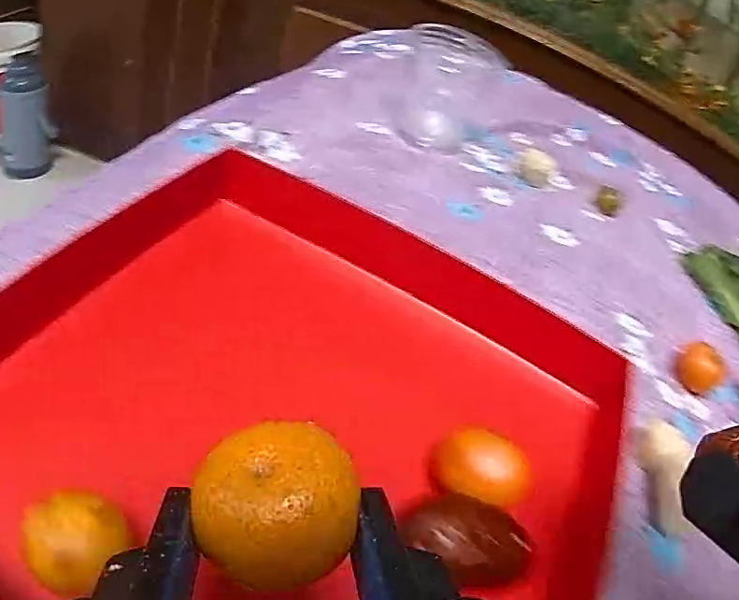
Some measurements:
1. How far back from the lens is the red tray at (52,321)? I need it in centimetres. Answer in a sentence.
In this image, the depth of the red tray at (52,321) is roughly 20.9 centimetres.
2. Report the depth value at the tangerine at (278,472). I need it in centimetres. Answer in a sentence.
The tangerine at (278,472) appears at a camera distance of 10.2 centimetres.
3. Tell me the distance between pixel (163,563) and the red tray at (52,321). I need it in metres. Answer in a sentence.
The actual distance between pixel (163,563) and the red tray at (52,321) is close to 0.160 metres.
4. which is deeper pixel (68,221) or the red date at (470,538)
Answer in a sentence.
Comparing how far pixel (68,221) and the red date at (470,538) are from the camera, the farther is pixel (68,221).
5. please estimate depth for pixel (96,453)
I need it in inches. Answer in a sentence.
From where the picture was taken, pixel (96,453) is about 7.0 inches away.
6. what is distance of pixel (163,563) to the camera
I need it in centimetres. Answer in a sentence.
Relative to the camera, pixel (163,563) sits at a depth of 8.6 centimetres.
